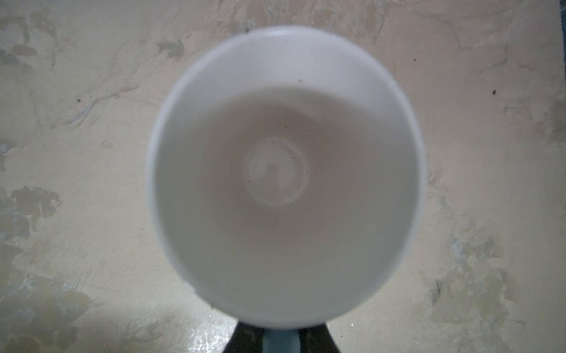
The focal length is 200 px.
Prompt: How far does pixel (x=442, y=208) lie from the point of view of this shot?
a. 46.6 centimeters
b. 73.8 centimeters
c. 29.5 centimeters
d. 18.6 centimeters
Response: d.

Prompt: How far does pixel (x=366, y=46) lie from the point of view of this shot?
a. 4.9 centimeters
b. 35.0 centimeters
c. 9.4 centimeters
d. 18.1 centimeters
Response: d.

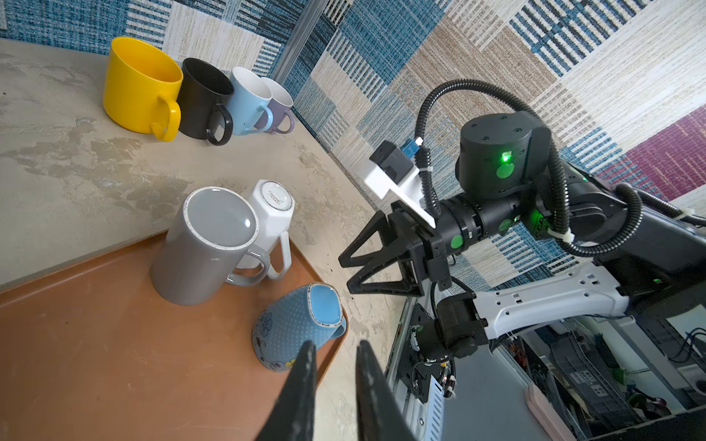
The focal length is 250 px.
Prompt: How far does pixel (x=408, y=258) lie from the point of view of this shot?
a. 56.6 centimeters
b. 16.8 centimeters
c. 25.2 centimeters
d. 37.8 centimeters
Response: c.

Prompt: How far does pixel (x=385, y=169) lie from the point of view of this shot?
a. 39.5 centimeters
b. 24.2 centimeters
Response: b.

